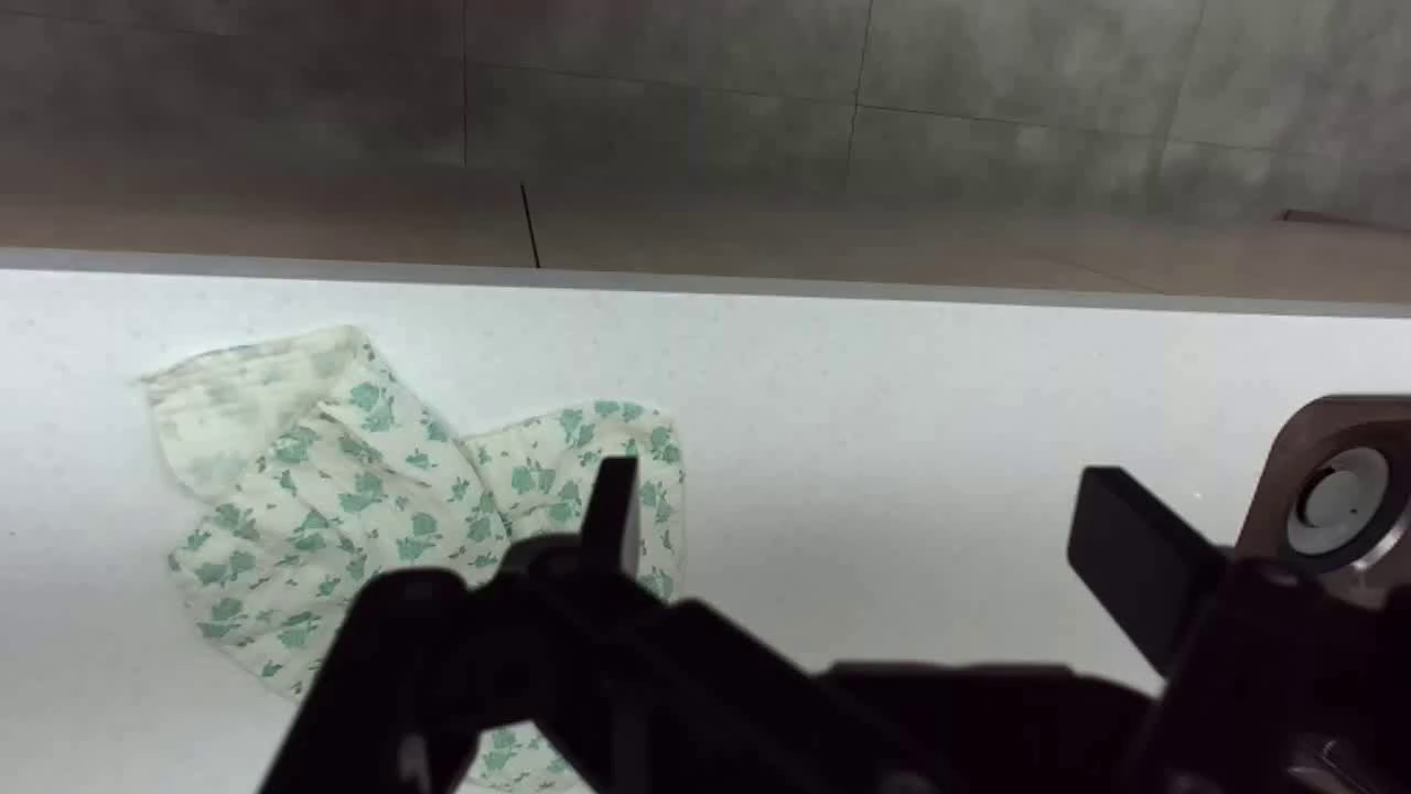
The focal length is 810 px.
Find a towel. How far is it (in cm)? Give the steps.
Position in the image: (342, 507)
Opposite edges: (183, 539), (678, 439)
Size in pixels = sqrt((678 - 183)^2 + (539 - 439)^2) = 505 px
Real size ≈ 25.4 cm
Distance = focal length * real size / size in pixels = 810 * 25.4 / 505 = 40.7 cm
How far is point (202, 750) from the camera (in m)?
0.458
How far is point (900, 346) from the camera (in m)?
0.470
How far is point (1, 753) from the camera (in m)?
0.432
